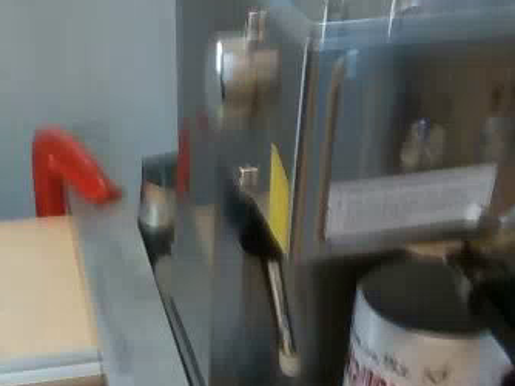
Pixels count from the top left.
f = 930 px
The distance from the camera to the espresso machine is 35 cm.
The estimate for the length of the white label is 7 cm.
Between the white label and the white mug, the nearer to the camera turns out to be the white label.
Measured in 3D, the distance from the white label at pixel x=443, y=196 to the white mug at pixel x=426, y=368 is 12 cm.
